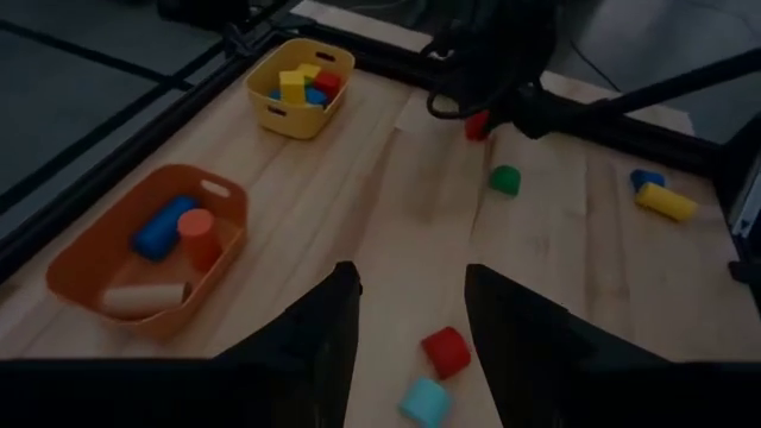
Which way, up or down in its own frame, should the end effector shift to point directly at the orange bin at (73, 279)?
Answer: It's down in the gripper's frame.
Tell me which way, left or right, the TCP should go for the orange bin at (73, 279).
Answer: Looks like left.
